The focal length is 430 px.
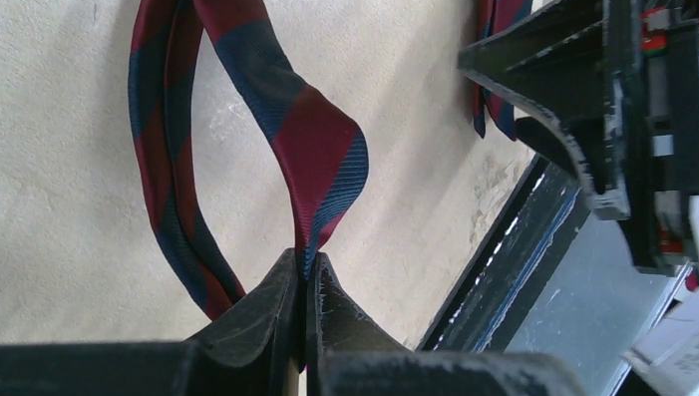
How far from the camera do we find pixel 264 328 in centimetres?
8.1

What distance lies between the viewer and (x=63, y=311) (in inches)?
7.27

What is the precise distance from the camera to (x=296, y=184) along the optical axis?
0.396 feet

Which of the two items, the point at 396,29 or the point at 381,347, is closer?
the point at 381,347

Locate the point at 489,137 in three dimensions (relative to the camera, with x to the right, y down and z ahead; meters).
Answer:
(0.104, -0.046, 0.327)

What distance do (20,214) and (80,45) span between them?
0.070 meters

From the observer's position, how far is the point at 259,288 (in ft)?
0.339

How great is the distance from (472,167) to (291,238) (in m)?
0.155

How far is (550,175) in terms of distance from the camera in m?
0.393

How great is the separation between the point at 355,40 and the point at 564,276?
377 mm

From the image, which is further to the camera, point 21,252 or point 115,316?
point 115,316

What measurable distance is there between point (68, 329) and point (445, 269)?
261 millimetres

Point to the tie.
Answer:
(319, 140)

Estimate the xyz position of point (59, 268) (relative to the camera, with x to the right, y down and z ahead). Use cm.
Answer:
(-12.4, 3.0, 17.7)

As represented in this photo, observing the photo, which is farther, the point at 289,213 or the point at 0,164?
the point at 289,213

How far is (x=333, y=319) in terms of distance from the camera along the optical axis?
86 millimetres

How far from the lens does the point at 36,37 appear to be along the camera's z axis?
14.6 centimetres

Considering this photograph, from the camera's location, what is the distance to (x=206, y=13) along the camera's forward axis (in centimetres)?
14.7
